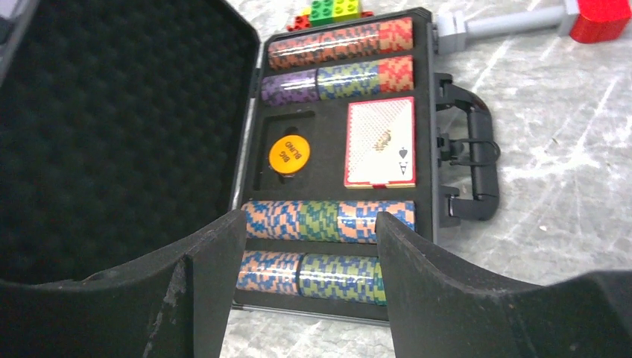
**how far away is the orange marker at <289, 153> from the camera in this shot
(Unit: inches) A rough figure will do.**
15in

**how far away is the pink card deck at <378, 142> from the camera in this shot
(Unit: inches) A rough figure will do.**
12in

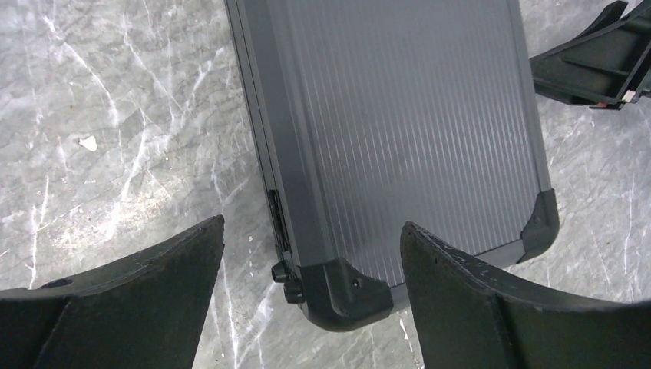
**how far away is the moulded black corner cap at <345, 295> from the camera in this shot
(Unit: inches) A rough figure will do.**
8in

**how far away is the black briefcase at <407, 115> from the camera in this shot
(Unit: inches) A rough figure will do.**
8in

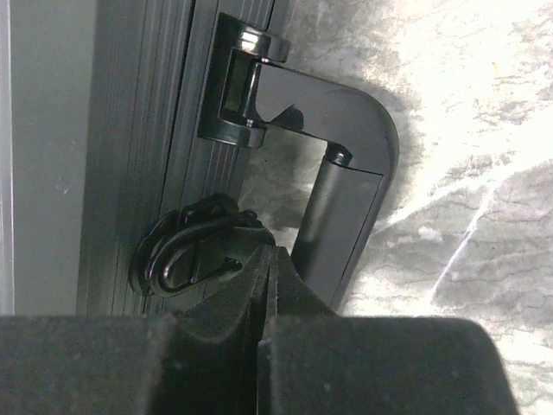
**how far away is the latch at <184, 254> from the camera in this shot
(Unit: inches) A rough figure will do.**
5in

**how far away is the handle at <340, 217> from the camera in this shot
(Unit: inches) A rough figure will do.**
5in

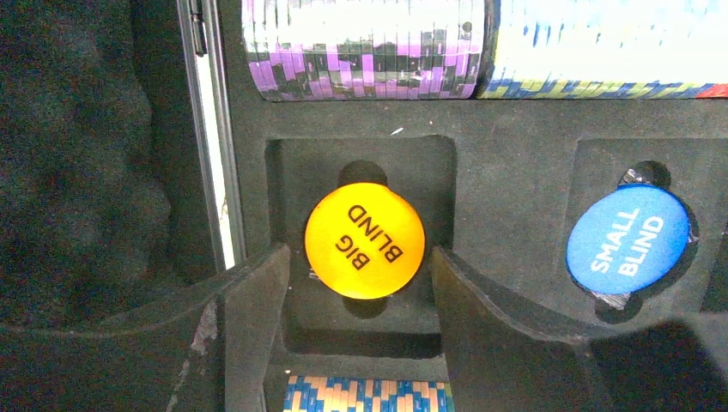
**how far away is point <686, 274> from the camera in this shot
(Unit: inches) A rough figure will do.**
6in

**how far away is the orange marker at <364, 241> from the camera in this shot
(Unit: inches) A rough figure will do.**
6in

